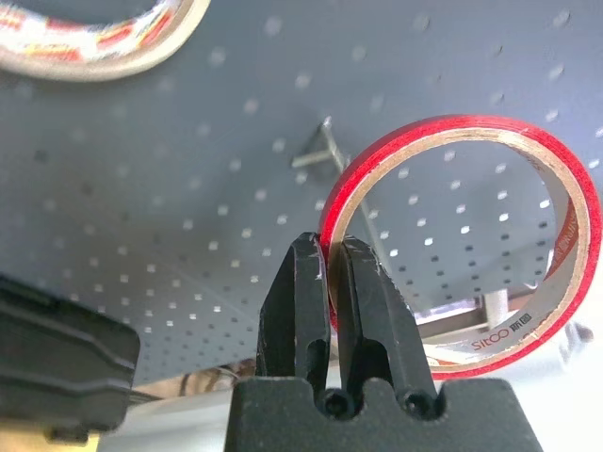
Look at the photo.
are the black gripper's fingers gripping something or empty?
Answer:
gripping something
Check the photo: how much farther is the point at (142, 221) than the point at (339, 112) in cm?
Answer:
3.8
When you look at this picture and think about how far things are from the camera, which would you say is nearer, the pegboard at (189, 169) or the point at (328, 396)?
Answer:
point at (328, 396)
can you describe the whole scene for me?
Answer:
a black gripper is holding a roll of red tape by its edge in front of a grey pegboard with a metal hook on it. part of another tape roll shows at the top left, and a dark object sits at the lower left. the area at the lower right is very bright.
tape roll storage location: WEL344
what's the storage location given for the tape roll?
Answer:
the tape roll's storage location is WEL344.
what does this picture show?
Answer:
a black gripper holding a red roll of tape near a metal hook on a grey perforated board.
